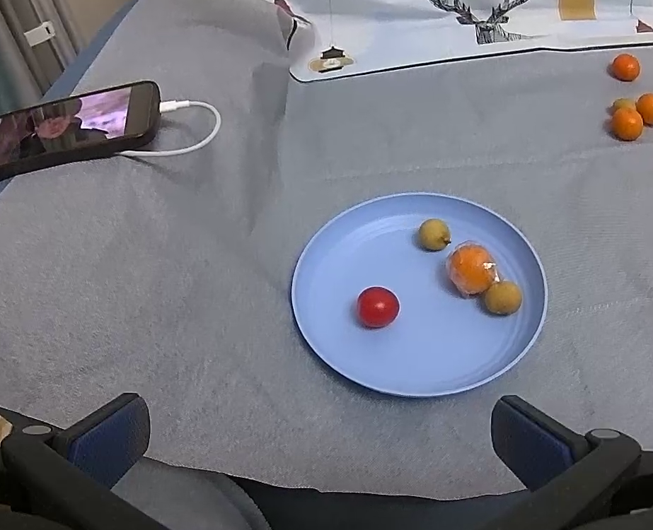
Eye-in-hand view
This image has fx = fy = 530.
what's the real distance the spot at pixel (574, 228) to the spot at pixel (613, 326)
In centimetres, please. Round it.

11 cm

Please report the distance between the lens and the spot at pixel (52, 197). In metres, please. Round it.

0.32 m

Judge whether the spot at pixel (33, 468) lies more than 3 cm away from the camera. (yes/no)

yes

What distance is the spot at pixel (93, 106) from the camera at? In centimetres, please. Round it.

37 cm

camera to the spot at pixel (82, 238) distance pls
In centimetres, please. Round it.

30 cm

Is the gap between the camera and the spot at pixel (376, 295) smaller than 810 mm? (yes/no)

yes

